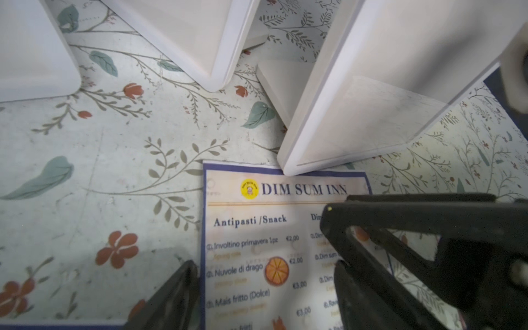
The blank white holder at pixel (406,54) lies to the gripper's right.
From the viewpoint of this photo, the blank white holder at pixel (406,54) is 9.2 centimetres away.
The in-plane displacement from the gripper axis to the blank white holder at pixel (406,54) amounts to 7.0 centimetres right and 9.3 centimetres up.
